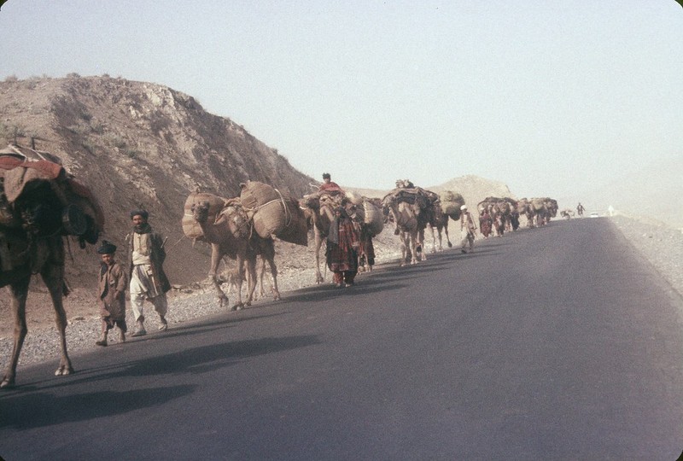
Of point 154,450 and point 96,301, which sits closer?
point 154,450

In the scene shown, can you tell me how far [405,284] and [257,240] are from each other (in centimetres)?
369

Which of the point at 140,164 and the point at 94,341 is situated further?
the point at 140,164

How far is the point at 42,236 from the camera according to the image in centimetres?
826

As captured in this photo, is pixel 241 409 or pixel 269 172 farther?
pixel 269 172

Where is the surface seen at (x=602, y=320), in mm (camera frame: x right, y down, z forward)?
(3644, 1258, 10320)

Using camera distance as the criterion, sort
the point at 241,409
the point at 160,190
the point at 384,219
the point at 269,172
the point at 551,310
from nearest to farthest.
the point at 241,409 < the point at 551,310 < the point at 384,219 < the point at 160,190 < the point at 269,172

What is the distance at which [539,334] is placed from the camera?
370 inches

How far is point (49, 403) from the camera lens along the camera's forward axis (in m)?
7.21

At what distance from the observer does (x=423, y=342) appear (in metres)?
9.23

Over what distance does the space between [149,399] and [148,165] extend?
2657 cm

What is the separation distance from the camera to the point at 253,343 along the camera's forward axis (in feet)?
33.0

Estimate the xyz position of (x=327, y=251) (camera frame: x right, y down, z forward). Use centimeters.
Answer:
(-35, 52, 1839)

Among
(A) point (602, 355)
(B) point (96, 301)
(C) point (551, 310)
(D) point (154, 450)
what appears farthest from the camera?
(B) point (96, 301)

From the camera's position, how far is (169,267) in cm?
2495

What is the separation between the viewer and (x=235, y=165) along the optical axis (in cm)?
3938

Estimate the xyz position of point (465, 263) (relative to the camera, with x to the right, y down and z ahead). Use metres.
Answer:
(3.93, 1.04, 23.38)

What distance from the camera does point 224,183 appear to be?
37125mm

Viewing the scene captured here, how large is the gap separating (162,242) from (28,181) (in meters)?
5.24

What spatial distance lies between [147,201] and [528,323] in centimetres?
2144

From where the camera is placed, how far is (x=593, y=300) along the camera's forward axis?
40.6ft

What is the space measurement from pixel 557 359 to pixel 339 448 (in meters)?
3.42

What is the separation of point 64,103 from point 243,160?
10848 mm
